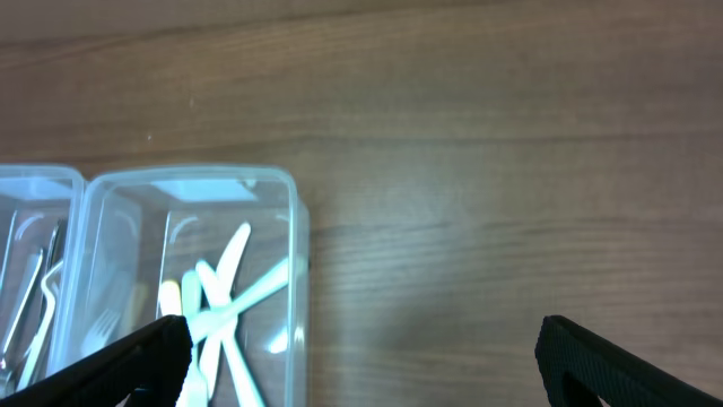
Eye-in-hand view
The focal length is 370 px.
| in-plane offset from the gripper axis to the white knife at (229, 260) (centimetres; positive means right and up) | -13.3, -13.9 |
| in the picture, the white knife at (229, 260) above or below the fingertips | above |
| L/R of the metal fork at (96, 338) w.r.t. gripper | left |
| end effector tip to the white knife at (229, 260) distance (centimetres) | 31.0 |
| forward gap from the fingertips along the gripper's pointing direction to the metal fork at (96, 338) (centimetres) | 18.5 |
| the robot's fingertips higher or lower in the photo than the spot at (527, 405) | higher |
